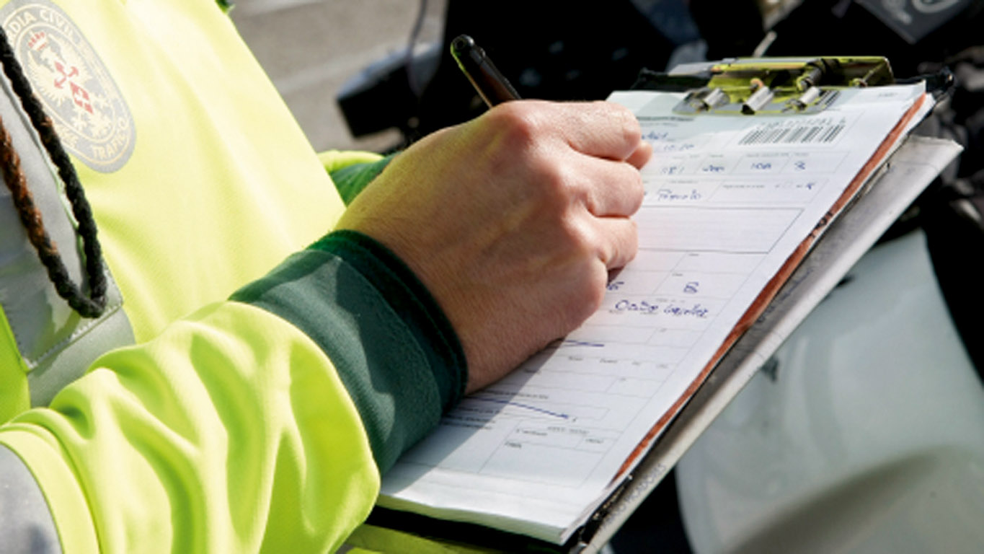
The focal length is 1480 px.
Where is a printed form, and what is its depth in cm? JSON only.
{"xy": [646, 312], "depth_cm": 59.8}
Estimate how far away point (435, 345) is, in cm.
56.6
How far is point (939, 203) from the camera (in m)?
0.827
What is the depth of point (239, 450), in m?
0.520
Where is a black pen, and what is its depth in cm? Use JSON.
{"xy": [481, 72], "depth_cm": 65.9}
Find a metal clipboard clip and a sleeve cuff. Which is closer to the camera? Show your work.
Metal clipboard clip: pixel (768, 84), depth: about 73.1 cm
Sleeve cuff: pixel (371, 335), depth: about 55.3 cm
Compare the depths: 55.3 < 73.1
Answer: sleeve cuff
